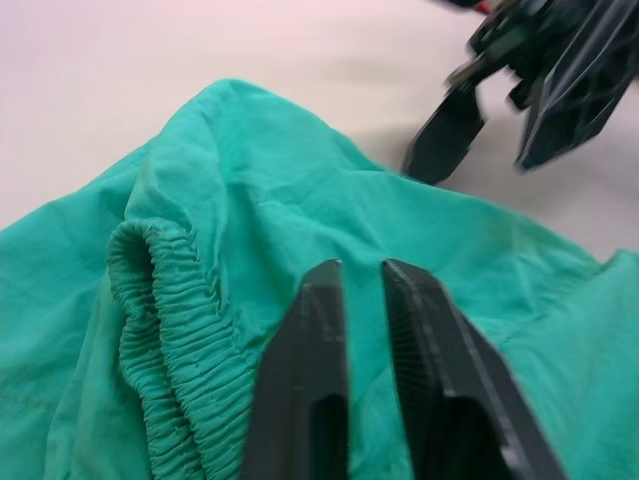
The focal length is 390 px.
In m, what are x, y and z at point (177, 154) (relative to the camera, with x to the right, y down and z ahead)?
(-0.049, -0.029, 0.135)

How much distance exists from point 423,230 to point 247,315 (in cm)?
9.9

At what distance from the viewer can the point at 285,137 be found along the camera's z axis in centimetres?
18.6

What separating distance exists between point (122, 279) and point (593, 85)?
0.549 ft

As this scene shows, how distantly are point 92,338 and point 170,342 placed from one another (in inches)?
1.37

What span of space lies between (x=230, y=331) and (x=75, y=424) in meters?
0.047

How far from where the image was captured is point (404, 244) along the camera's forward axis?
0.171m

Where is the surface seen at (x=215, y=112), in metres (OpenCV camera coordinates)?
(-0.048, -0.057, 0.177)

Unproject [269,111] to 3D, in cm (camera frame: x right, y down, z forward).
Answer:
(-2.5, -6.3, 19.3)

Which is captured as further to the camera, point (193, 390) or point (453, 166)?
point (453, 166)

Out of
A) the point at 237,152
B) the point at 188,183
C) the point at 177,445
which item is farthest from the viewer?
the point at 237,152

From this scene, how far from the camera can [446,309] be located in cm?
7.1

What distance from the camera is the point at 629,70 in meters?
0.141

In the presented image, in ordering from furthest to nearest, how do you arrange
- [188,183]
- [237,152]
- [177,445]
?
[237,152] > [188,183] > [177,445]

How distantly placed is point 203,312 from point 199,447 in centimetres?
3.0

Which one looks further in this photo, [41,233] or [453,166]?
[453,166]

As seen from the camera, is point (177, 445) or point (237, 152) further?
point (237, 152)

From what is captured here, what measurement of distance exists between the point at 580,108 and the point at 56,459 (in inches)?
7.60

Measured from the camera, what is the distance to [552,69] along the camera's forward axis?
14.0 cm

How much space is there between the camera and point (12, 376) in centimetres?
10.9

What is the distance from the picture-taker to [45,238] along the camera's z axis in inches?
5.39

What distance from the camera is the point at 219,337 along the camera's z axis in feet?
0.317

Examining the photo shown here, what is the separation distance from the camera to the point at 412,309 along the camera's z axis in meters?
0.071
